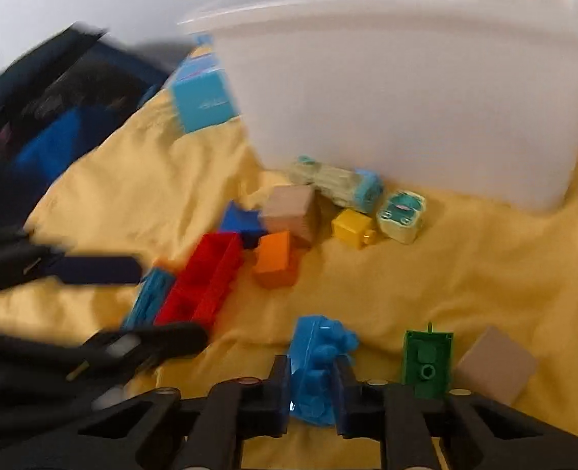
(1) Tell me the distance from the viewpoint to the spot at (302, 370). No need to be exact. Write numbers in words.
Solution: thirteen centimetres
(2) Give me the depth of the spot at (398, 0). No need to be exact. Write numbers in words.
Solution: fifteen centimetres
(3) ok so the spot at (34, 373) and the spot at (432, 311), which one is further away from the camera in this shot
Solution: the spot at (432, 311)
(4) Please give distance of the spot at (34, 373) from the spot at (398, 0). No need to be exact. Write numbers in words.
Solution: twenty-one centimetres
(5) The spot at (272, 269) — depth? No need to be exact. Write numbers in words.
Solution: twenty-two centimetres
